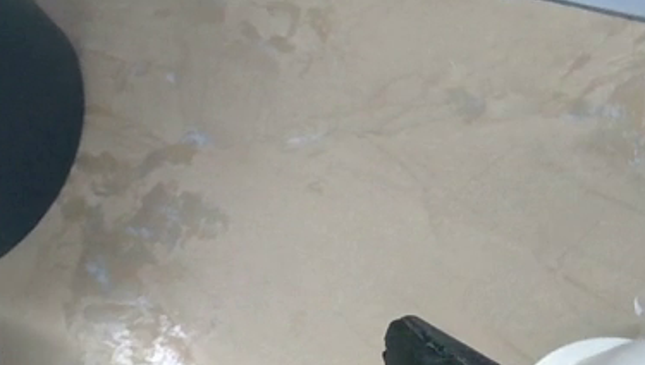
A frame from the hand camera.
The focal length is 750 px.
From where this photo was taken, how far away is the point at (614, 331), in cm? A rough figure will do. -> That's 38 cm.
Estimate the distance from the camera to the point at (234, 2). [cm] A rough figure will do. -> Around 49 cm.
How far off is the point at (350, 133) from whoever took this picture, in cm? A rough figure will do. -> It's 44 cm away.
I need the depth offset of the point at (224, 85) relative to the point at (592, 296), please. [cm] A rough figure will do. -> My estimate is 8 cm.
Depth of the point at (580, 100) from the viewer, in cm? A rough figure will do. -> The point at (580, 100) sits about 42 cm away.
